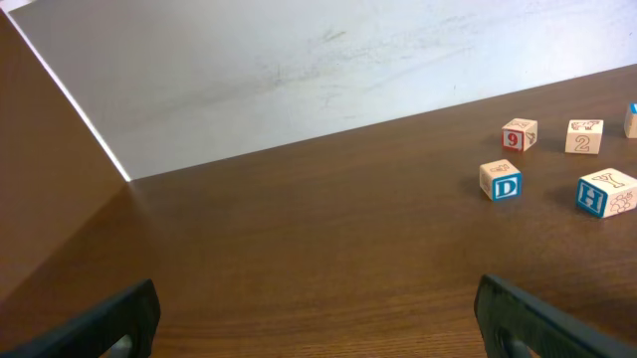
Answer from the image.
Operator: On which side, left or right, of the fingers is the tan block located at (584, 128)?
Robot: right
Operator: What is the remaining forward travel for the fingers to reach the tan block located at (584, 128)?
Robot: approximately 0.281 meters
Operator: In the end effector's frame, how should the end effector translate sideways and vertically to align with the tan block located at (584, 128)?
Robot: right by 0.301 meters, then down by 0.035 meters
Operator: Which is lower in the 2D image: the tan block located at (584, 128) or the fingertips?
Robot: the fingertips
